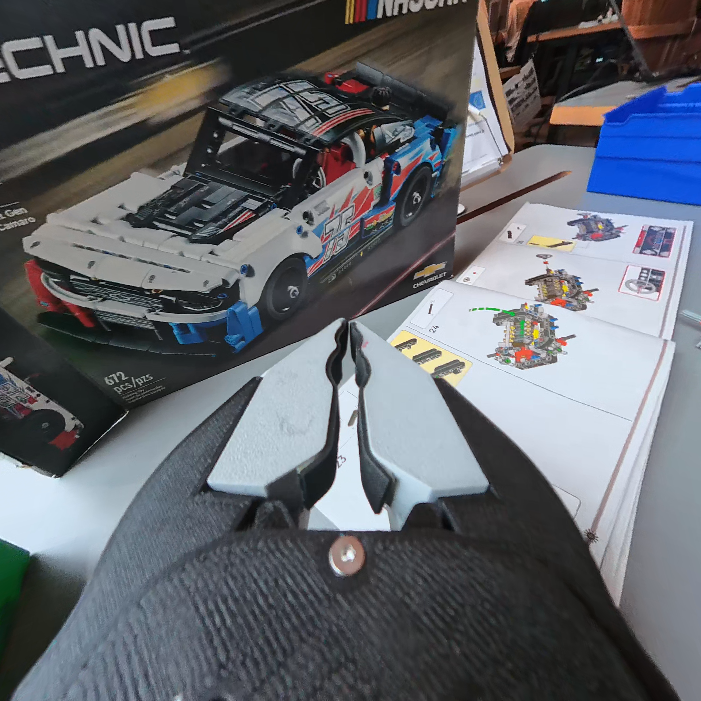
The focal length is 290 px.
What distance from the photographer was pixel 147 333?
0.250 m

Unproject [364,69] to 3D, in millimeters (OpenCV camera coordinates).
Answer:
(10, -197, 207)

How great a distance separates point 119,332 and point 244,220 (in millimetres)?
136

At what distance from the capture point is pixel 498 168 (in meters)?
0.428

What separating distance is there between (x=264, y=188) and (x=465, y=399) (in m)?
0.220

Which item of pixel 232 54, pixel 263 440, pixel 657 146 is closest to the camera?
pixel 263 440

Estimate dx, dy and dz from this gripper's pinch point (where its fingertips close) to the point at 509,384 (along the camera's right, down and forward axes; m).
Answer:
(0.126, 0.042, 0.081)

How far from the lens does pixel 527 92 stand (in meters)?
2.567

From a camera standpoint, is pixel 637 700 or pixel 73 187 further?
pixel 73 187

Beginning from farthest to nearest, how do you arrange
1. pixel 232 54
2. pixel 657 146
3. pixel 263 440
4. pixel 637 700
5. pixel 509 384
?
pixel 657 146 > pixel 509 384 > pixel 232 54 > pixel 263 440 > pixel 637 700

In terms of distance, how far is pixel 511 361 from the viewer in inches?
9.75

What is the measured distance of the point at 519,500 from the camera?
6.2 centimetres

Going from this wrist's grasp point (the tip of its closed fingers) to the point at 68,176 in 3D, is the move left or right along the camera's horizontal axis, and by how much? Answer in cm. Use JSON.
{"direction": "left", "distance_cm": 16.9}

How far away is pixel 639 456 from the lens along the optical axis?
183 millimetres

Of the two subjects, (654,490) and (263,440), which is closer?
(263,440)

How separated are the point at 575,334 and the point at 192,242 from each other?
0.322m

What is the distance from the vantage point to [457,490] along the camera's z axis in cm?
6.4

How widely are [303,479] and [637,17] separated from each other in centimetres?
431.6

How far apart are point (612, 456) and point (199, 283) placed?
32.0 centimetres

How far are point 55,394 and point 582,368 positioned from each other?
0.413m

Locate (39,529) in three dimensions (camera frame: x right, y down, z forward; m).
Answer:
(-0.227, 0.130, 0.215)

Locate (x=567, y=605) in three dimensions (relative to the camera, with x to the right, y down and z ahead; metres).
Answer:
(0.034, 0.040, 0.046)

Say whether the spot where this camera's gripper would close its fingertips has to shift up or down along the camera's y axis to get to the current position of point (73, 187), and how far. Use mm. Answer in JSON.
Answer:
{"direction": "up", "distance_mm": 85}

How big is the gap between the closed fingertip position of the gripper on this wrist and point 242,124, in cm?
16.1

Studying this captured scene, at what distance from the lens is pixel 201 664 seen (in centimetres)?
3.9

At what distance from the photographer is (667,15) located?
236.9 cm
